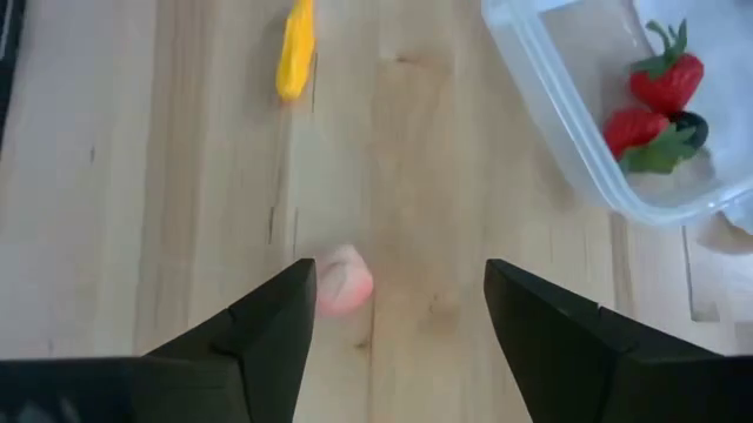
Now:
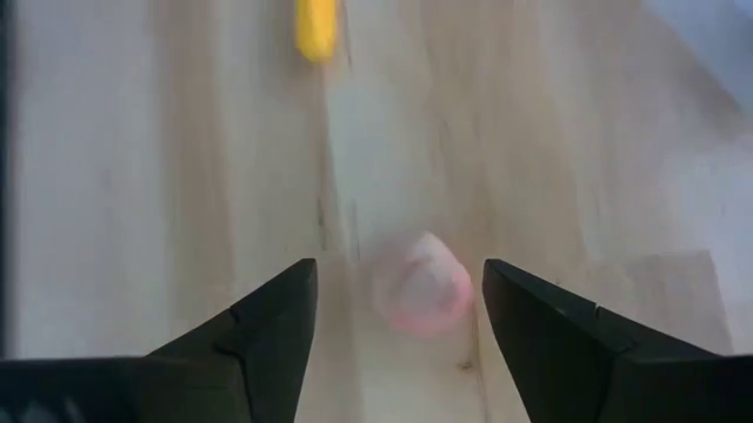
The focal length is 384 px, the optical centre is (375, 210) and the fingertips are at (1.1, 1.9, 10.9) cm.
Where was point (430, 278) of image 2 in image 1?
[344, 276]
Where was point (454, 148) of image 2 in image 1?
[381, 184]
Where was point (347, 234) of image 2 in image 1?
[289, 235]
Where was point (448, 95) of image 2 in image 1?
[384, 145]
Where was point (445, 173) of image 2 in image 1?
[370, 201]
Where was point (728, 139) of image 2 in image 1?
[563, 211]
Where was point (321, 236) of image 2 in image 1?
[269, 234]
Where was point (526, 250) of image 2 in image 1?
[418, 267]
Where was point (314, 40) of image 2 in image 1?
[289, 84]
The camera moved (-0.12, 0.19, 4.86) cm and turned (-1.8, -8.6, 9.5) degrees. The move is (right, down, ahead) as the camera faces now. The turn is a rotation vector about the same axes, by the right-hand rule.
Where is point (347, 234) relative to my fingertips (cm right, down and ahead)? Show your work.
Same point in image 1: (289, 235)
Lens distortion: small
With the camera's turn undone = (289, 235) rotated by (1.8, 8.6, -9.5) degrees = (352, 231)
Disparity in x = 352 - 347 = 5 px, too small to triangulate
Depth: about 14.7 cm
Right of the camera = (x - centre x) * depth / focal length = (347 - 375) * 14.7 / 384 = -1.1 cm
Down from the camera = (y - centre y) * depth / focal length = (234 - 210) * 14.7 / 384 = 0.9 cm
From the fingertips = (right, down, depth) - fingertips = (-1.1, 0.9, 14.7) - (1.1, 1.9, 10.9) = (-2.2, -1.0, 3.8) cm
Between the fingers? no
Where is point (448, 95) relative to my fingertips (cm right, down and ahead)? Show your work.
Same point in image 1: (384, 145)
Lens distortion: small
With the camera's turn undone = (384, 145) rotated by (1.8, 8.6, -9.5) degrees = (430, 126)
Disparity in y = 126 - 95 = 31 px
Pixels from centre = 126 - 210 = -84 px
Depth = (focal length * move down - pixels from centre * move ahead) / disparity = (384 * 0.19 - (-84) * 4.86) / 31 = (72.96 - (-408.24)) / 31 = 481.2 / 31 = 15.5 cm
Right of the camera = (x - centre x) * depth / focal length = (448 - 375) * 15.5 / 384 = 2.9 cm
Down from the camera = (y - centre y) * depth / focal length = (95 - 210) * 15.5 / 384 = -4.6 cm
From the fingertips = (right, down, depth) - fingertips = (2.9, -4.6, 15.5) - (1.1, 1.9, 10.9) = (1.8, -6.5, 4.6) cm
Between the fingers? no
